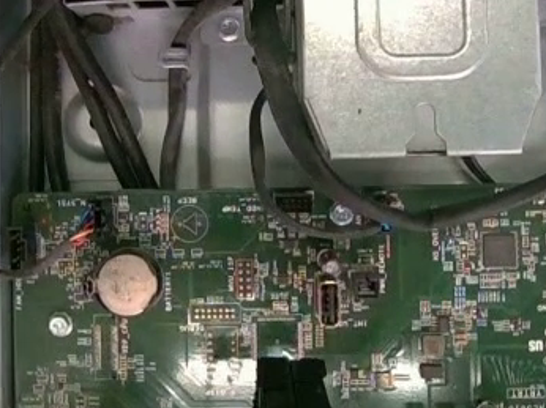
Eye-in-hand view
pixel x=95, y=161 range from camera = 22.4 cm
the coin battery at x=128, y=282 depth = 20.4 cm
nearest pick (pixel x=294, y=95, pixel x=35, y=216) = Pixel x=294, y=95
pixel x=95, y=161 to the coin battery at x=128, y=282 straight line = 4.8 cm
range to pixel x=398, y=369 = 21.3 cm
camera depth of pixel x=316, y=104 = 12.6 cm
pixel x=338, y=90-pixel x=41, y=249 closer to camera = Pixel x=338, y=90
